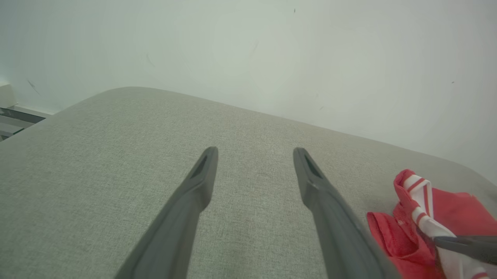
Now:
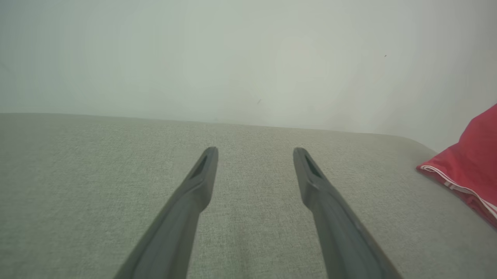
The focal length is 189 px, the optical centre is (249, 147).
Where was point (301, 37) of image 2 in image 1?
[373, 56]
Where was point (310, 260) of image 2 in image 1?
[358, 210]
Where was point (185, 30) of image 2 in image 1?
[276, 43]
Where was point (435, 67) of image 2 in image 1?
out of view
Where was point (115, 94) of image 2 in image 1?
[213, 86]
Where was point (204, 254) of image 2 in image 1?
[291, 186]
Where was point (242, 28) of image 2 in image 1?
[322, 45]
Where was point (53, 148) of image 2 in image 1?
[193, 114]
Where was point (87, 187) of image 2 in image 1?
[220, 138]
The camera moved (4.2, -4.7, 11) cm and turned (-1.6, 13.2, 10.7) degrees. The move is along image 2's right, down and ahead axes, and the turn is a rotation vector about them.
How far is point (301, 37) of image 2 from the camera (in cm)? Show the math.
In image 1: (373, 56)
Lens distortion: small
Without the rotation = (373, 56) rotated by (1.6, -13.2, -10.7) degrees = (303, 43)
Disparity in y = 43 − 37 = 6 px, too small to triangulate
Depth by eye ≈ 49.7 cm
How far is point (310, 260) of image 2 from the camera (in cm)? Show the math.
In image 1: (358, 210)
Lens distortion: small
Without the rotation = (358, 210) rotated by (1.6, -13.2, -10.7) degrees = (314, 183)
Disparity in y = 183 − 260 = -77 px
Pixels from centre = 183 − 147 = 36 px
Depth = (focal length × move down − pixels from centre × move ahead) / disparity = (189 × (-4.7) − 36 × 11) / (-77) = (-888.3 − 396) / (-77) = -1284.3 / (-77) = 16.7 cm
